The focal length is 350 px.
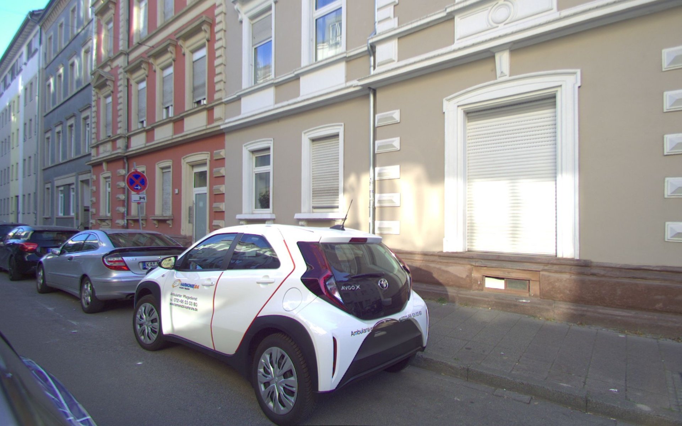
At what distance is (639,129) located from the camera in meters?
4.62

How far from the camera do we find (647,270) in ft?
14.9

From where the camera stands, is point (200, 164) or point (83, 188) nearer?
point (200, 164)

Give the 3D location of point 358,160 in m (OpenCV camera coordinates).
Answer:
(0.49, -1.09, 7.74)

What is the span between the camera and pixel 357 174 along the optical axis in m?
7.76

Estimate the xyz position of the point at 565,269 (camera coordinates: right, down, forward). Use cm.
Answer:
(327, 80, 505)

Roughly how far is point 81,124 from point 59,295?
51.9 feet

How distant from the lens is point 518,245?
5.79 meters

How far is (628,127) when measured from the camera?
4.72 m

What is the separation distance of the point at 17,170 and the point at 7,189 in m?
4.32

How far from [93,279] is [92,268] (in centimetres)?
16

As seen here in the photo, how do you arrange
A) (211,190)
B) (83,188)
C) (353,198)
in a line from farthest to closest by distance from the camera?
(83,188), (211,190), (353,198)

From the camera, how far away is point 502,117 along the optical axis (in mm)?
5988

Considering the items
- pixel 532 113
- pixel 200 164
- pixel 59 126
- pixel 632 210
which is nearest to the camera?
pixel 632 210

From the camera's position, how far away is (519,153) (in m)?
5.79

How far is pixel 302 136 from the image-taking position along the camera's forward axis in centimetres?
876

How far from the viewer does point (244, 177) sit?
10.2 m

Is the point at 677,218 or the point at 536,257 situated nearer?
the point at 677,218

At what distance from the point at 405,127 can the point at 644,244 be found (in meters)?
3.99

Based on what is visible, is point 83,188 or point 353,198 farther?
point 83,188

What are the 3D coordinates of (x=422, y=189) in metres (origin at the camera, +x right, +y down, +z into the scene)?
(1.61, -0.39, 6.54)

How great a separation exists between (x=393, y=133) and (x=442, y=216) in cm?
189

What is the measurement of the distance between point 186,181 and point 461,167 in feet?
31.8
